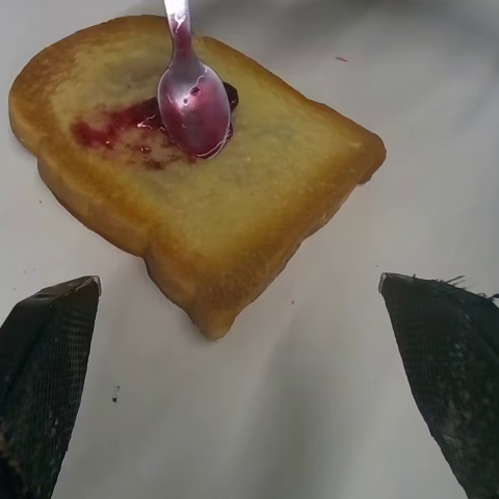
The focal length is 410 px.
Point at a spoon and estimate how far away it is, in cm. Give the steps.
Pixel: (192, 99)
Opposite edges: (159, 84), (215, 73)
Size in pixels = √((215 - 159)² + (84 - 73)²) = 57 px
True size ≈ 2.0 cm
Depth = focal length × true size / size in pixels = 410 × 2.0 / 57 = 14.4 cm
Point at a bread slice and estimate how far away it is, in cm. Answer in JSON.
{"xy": [215, 226], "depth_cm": 13.4}
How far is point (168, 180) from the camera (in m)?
0.141
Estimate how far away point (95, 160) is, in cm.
14.3
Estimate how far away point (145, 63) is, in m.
0.172
